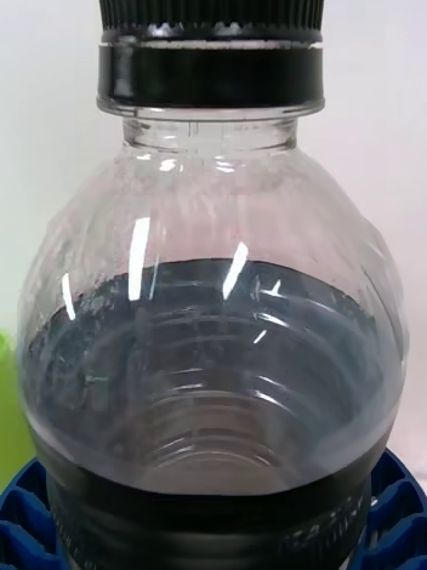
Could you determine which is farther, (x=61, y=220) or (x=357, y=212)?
(x=61, y=220)

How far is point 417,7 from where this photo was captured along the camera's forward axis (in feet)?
0.87

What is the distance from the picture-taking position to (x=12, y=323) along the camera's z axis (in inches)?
21.27

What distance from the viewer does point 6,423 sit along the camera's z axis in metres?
0.36

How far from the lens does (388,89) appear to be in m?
0.29

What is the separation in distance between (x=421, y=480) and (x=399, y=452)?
26mm

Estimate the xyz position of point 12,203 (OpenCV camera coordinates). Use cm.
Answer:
(-19.3, -7.9, 45.3)

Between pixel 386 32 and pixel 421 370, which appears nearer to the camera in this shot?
pixel 386 32

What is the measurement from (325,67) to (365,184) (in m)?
0.08

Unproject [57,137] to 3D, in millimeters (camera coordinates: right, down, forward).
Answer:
(-133, -126, 401)

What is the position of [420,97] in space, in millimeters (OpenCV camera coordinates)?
(125, -113, 285)

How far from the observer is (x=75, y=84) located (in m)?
0.37

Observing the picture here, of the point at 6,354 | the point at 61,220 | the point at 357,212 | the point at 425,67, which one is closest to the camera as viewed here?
the point at 425,67

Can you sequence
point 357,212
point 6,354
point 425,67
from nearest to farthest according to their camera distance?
point 425,67
point 357,212
point 6,354

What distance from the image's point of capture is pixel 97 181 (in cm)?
40.3

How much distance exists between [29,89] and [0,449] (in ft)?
0.94

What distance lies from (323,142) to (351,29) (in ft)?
0.23

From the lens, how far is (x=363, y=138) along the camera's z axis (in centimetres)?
30.8

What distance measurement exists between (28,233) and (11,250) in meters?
0.04

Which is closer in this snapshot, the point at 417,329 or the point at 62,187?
the point at 417,329

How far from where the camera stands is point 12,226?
0.47 m

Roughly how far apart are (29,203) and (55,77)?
122mm

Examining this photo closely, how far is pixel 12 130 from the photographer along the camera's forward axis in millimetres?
416
